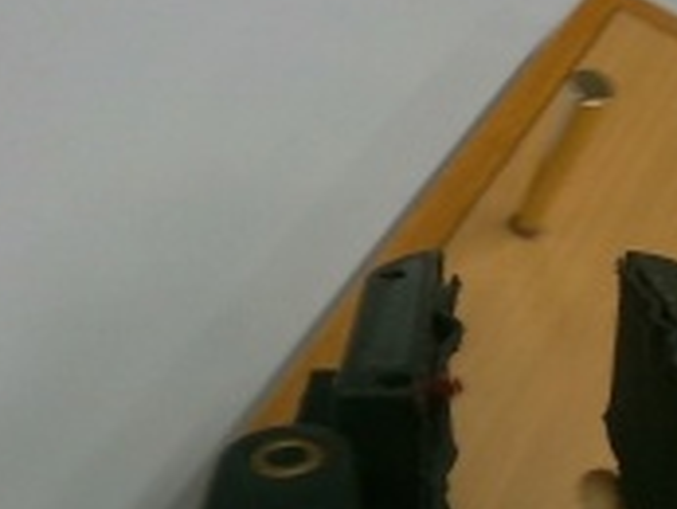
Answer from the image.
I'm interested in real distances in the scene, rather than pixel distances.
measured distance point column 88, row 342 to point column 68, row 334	0.4 cm.
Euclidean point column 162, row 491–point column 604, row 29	15.0 cm.
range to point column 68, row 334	17.9 cm.
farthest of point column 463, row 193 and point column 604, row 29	Point column 604, row 29.
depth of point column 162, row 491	16.2 cm.
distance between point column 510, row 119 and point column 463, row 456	8.1 cm.
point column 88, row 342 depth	17.9 cm.
